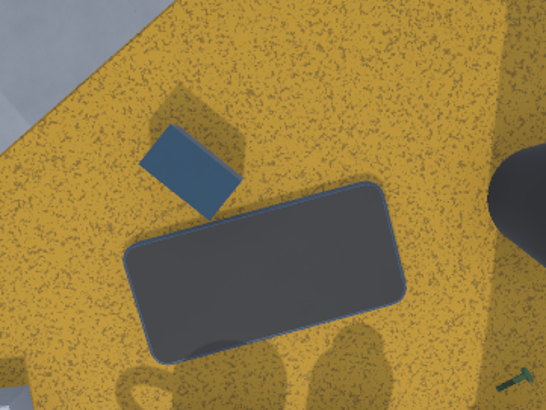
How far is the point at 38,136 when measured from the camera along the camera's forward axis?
0.345 metres

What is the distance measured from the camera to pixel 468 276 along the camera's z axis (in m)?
0.357

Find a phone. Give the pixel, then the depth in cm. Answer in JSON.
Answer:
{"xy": [265, 273], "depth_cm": 34.7}

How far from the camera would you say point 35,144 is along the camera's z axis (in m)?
0.345

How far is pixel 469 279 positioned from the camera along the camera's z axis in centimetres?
35.7

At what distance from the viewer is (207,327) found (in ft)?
1.148

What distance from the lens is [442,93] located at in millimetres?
345

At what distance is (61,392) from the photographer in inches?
14.24

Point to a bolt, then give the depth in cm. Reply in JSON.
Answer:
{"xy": [516, 380], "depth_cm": 35.8}

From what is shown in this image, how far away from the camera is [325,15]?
34.0 cm

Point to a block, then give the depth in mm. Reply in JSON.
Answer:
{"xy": [191, 171], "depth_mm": 316}
